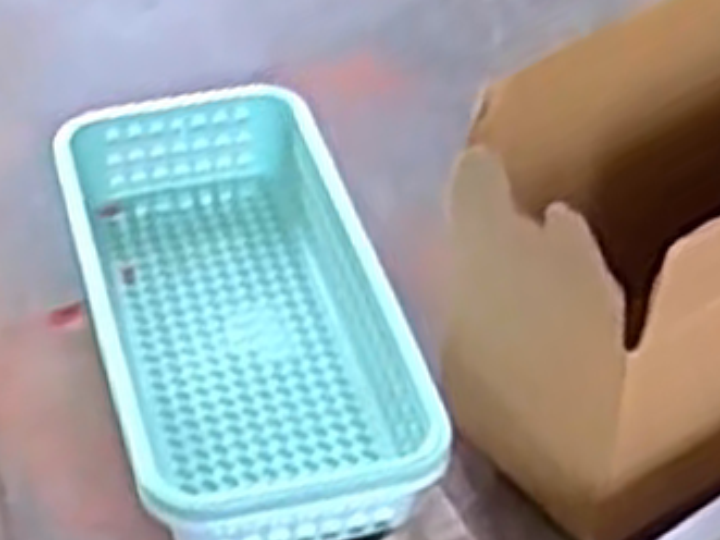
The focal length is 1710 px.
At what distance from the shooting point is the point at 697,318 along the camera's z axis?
0.657m

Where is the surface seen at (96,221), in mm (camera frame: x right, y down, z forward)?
(-133, -25, 863)

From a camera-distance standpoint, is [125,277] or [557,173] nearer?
[557,173]

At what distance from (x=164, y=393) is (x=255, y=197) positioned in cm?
16.7

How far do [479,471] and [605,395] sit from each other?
0.100 m

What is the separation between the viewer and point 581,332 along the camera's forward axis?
648 mm

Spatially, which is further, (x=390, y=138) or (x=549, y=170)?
(x=390, y=138)

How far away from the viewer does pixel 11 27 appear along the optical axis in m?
0.970

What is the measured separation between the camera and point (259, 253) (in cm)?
87.4

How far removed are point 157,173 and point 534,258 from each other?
0.286m

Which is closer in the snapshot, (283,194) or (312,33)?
(283,194)

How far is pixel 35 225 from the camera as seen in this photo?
2.759 feet

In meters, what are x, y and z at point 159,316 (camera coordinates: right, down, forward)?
(-0.093, 0.022, 0.793)

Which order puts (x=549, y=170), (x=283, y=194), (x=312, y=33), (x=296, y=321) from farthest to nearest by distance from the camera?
1. (x=312, y=33)
2. (x=283, y=194)
3. (x=296, y=321)
4. (x=549, y=170)

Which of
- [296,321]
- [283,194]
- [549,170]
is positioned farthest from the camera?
[283,194]

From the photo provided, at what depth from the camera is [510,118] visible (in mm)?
659

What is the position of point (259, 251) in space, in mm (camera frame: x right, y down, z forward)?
(-51, -9, 873)

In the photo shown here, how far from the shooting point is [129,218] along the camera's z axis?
870 mm

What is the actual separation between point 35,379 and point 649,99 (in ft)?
0.996

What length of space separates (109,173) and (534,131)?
270 millimetres

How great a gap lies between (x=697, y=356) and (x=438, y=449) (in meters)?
0.108

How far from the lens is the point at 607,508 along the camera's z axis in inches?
28.31

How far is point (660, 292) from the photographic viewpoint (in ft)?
2.043
